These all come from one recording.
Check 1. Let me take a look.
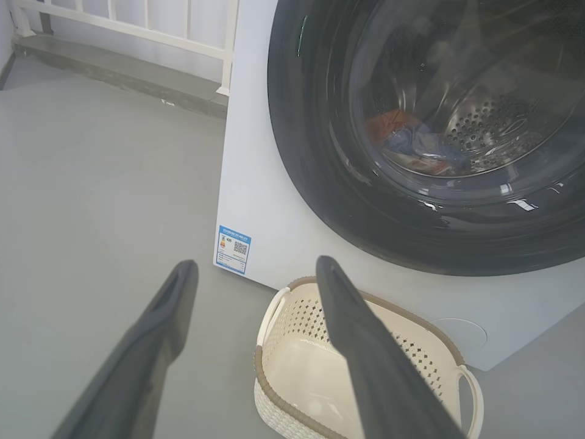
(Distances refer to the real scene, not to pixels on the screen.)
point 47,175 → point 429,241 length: 890 millimeters
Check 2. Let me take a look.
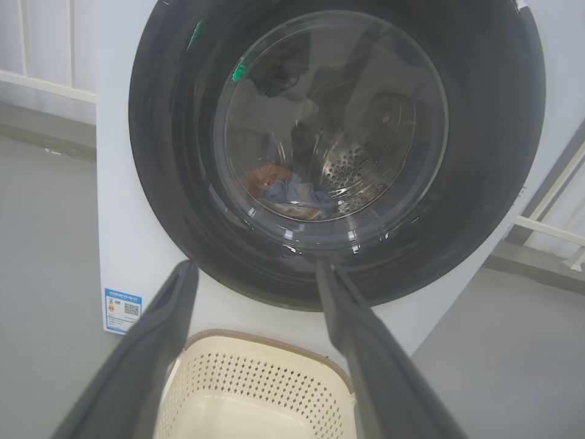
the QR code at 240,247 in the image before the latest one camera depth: 562 millimeters
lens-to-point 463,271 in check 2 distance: 468 millimeters
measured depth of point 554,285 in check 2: 1298 millimeters
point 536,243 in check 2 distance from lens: 1448 millimeters
